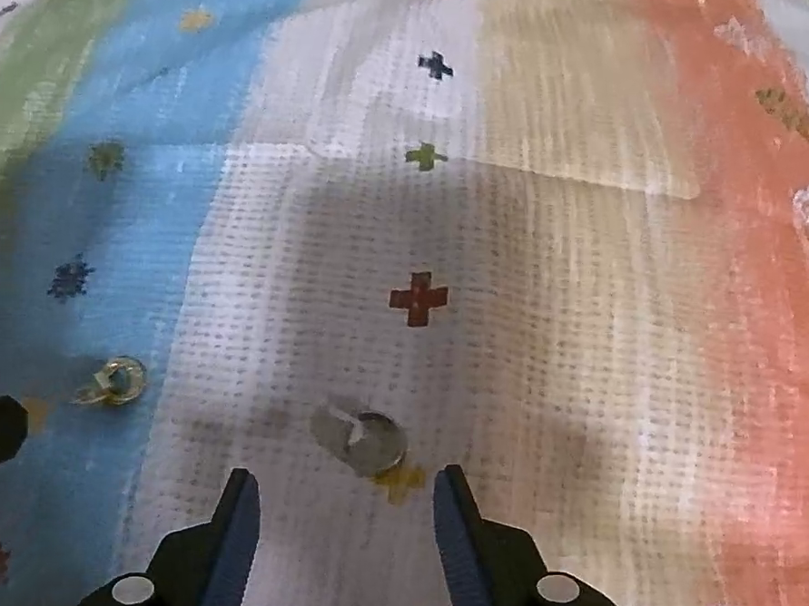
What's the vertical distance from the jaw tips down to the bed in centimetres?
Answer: approximately 3.3 centimetres
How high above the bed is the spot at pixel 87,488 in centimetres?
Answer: approximately 0.0 centimetres
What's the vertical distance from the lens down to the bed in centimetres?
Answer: approximately 16.6 centimetres
